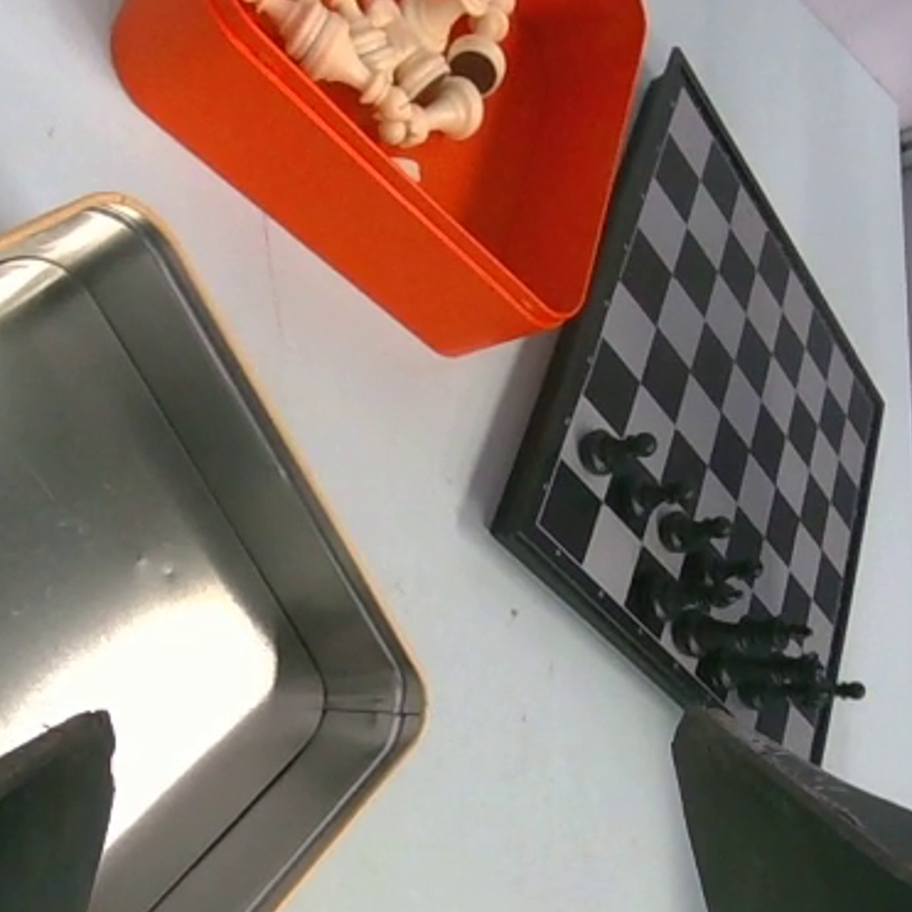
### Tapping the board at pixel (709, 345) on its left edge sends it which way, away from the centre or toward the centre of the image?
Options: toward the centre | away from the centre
away from the centre

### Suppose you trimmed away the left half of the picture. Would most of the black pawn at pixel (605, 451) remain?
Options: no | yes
yes

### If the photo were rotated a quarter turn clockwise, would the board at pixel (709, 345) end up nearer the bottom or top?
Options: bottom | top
bottom

